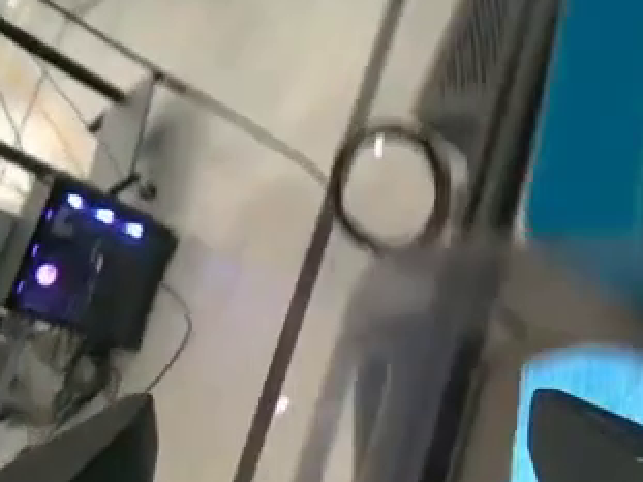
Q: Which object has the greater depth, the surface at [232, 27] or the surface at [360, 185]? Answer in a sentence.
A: My answer is the surface at [232, 27].
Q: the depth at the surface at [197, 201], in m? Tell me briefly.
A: 2.34 metres, roughly.
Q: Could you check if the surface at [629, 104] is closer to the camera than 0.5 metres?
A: yes
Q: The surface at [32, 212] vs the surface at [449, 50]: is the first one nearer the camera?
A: no
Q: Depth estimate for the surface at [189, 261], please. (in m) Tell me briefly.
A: About 2.23 metres.
